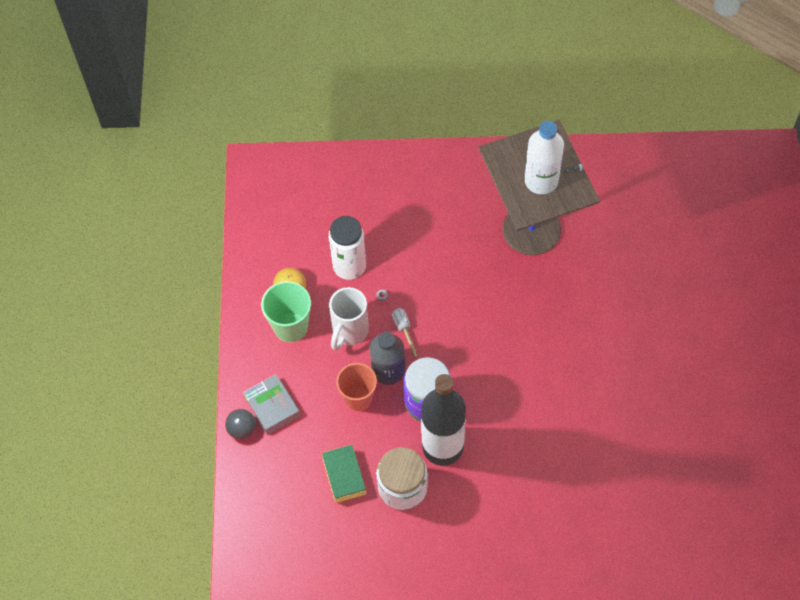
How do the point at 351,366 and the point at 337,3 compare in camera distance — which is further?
the point at 337,3

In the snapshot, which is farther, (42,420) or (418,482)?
(42,420)

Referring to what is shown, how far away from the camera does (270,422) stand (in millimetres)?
2700

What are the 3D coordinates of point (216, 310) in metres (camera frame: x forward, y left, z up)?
(3.611, 0.445, -0.025)

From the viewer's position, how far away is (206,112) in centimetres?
385.9

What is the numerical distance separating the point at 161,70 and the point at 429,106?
28.10 inches

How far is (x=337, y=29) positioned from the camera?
3.96 meters

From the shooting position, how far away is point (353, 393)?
2.75m

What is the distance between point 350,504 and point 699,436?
0.64 metres

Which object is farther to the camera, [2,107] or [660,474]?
[2,107]

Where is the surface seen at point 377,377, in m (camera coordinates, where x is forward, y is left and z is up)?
(2.743, 0.041, -0.143)

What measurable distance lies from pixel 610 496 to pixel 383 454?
1.356 ft

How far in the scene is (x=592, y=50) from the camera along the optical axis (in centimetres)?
391.9

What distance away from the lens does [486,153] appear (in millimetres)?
2719

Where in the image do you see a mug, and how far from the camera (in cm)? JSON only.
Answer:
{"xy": [348, 317], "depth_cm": 281.5}

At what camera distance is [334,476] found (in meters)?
2.65

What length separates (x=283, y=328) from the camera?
106.91 inches

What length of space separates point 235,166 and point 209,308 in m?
0.72
